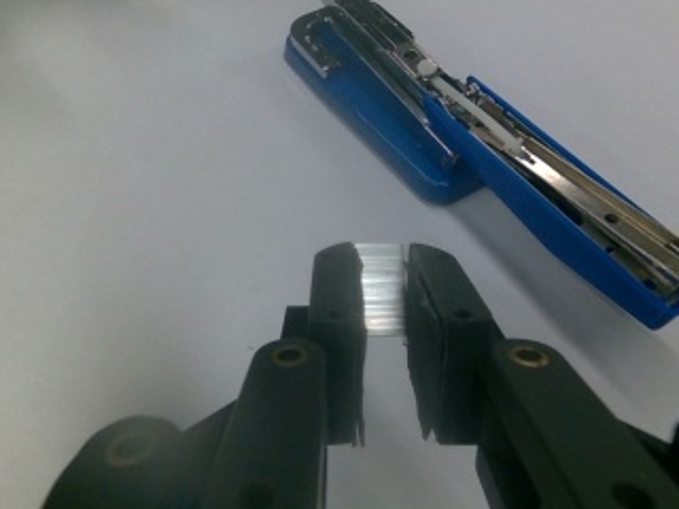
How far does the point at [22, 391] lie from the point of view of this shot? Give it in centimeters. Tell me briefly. Looking through the camera, the point at [22, 391] is about 15.4 centimeters away.
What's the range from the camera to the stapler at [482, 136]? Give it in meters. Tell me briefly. The stapler at [482, 136] lies at roughly 0.168 meters from the camera.
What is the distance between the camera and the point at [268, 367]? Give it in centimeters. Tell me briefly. The estimated depth of the point at [268, 367] from the camera is 6.9 centimeters.
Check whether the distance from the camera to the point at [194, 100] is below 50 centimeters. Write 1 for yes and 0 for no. 1
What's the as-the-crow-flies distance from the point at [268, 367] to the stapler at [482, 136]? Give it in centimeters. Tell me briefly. The stapler at [482, 136] lies at a distance from the point at [268, 367] of about 13.1 centimeters.
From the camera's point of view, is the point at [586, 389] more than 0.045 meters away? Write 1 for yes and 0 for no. 1
